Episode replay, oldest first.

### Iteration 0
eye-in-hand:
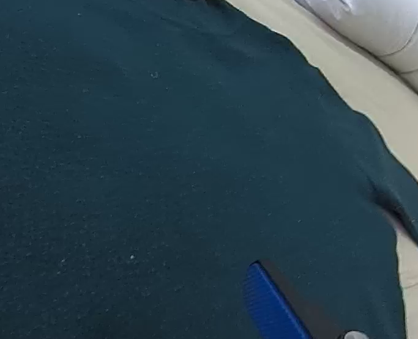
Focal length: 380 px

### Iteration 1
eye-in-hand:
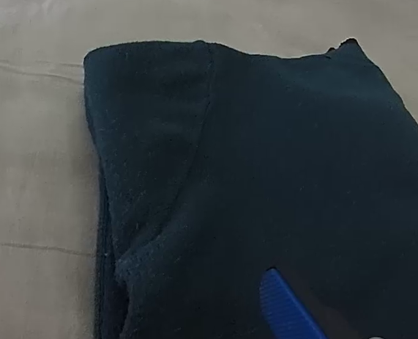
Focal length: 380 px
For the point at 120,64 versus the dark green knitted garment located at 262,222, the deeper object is the point at 120,64.
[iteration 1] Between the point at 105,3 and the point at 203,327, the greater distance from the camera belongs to the point at 105,3.
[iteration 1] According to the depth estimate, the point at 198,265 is 145 mm from the camera.
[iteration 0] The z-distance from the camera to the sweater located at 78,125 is 174 mm.
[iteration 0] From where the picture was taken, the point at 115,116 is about 192 mm away.
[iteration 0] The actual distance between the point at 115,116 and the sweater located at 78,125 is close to 24 mm.
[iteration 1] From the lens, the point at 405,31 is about 422 mm away.
